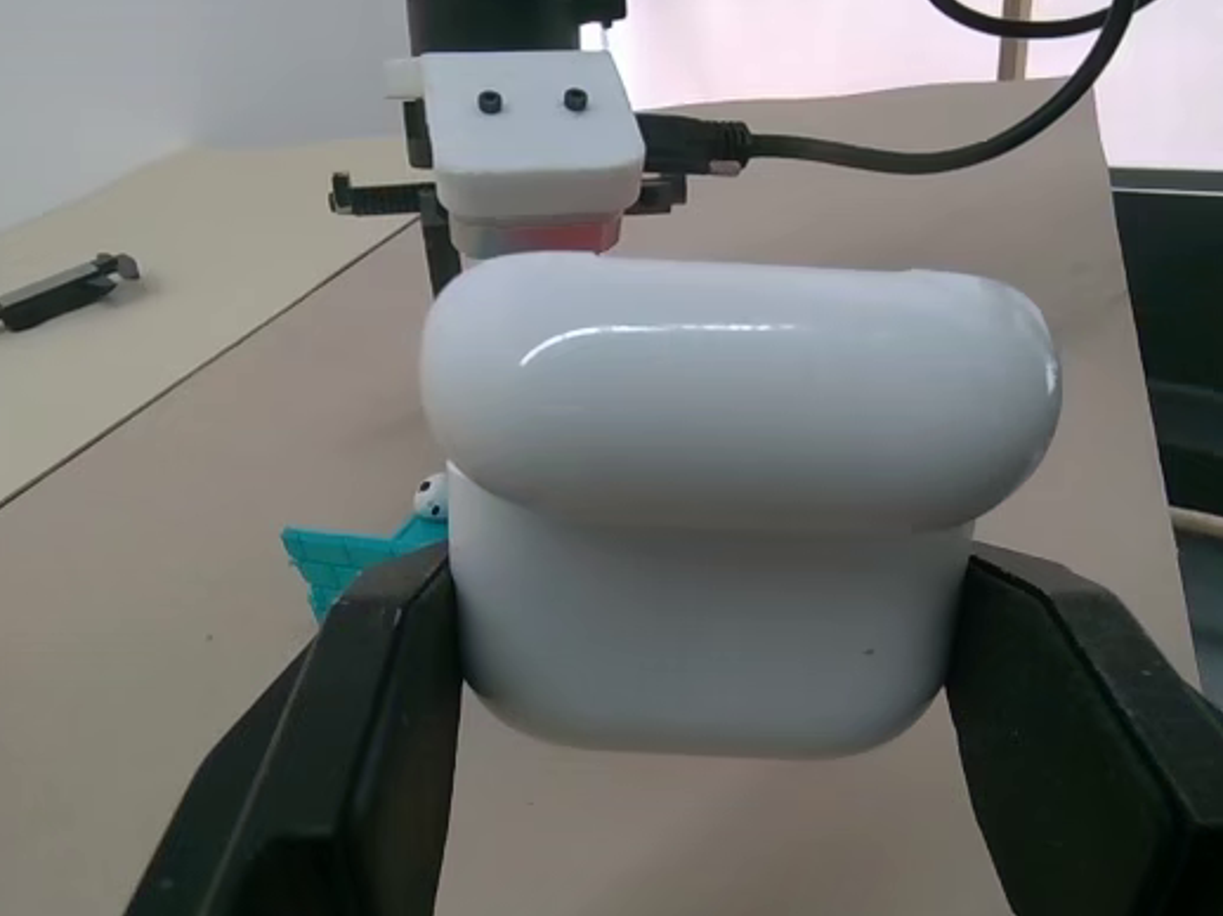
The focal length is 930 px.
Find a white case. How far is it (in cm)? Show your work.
Position in the image: (733, 530)
Edge pixels: (452, 494), (973, 521)
Size in pixels = √((973 − 452)² + (521 − 494)²) = 522 px
Actual size ≈ 4.6 cm
Distance from the camera = focal length × actual size / size in pixels = 930 × 4.6 / 522 = 8.2 cm
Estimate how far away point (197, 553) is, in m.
0.29
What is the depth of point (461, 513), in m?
0.09
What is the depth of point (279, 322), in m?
0.45
